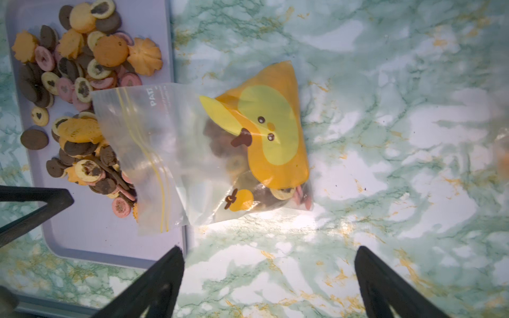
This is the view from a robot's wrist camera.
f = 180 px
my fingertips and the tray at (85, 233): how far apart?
~0.373 m
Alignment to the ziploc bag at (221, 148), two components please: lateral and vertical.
left by 0.045 m, up by 0.013 m
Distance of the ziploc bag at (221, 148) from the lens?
~0.181 m
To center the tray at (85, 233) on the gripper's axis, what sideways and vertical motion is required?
left by 0.304 m, down by 0.155 m
